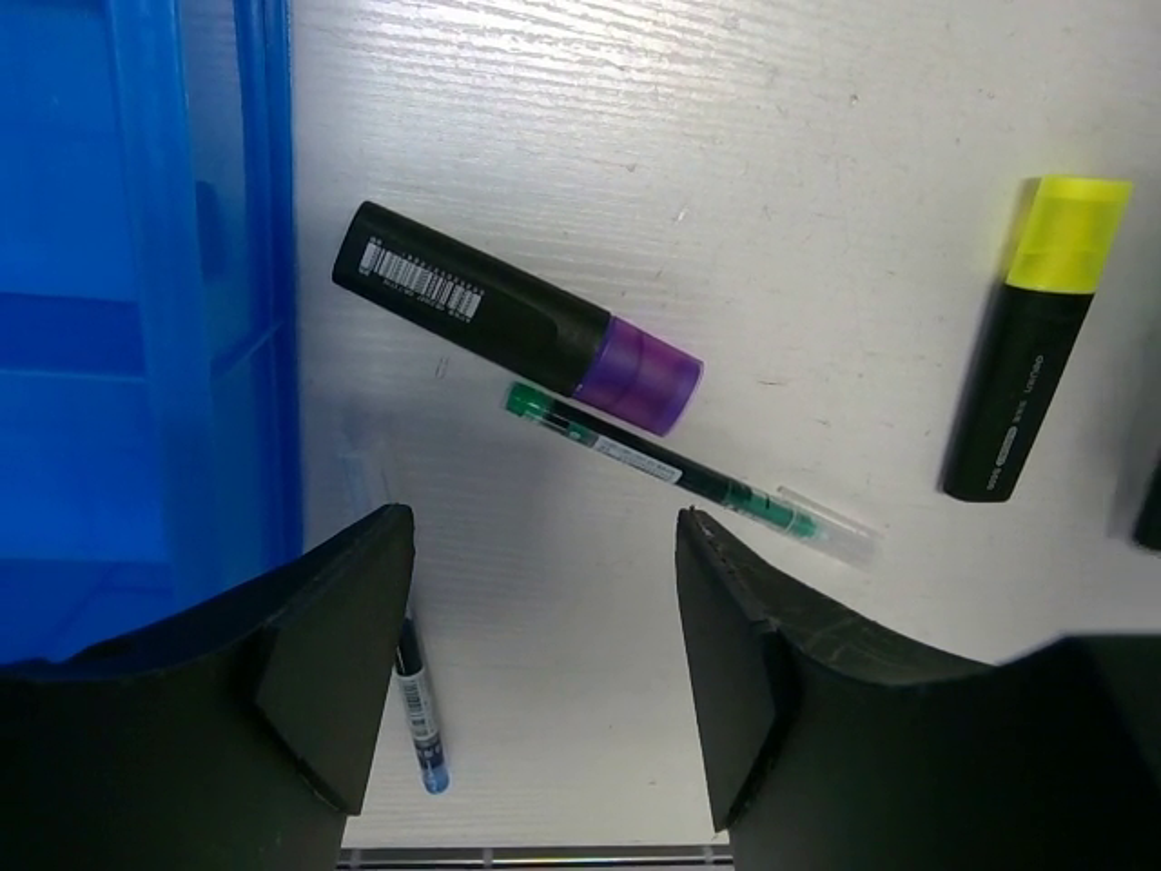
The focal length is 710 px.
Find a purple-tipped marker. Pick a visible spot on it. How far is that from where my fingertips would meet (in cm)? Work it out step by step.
Where the fingertips would meet: pixel (541, 522), depth: about 14.9 cm
Purple-tipped marker: pixel (490, 313), depth: about 19.4 cm
Forward = object depth - fingertip depth = 19.4 - 14.9 = 4.5 cm
Right of the fingertips: about -1.5 cm
Down from the fingertips: about -5.2 cm
Total distance = sqrt(forward^2 + right^2 + down^2) = sqrt(4.5^2 + (-1.5)^2 + (-5.2)^2) = 7.0 cm
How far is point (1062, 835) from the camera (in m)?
0.038
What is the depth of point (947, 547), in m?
0.261
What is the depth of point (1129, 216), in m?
0.220
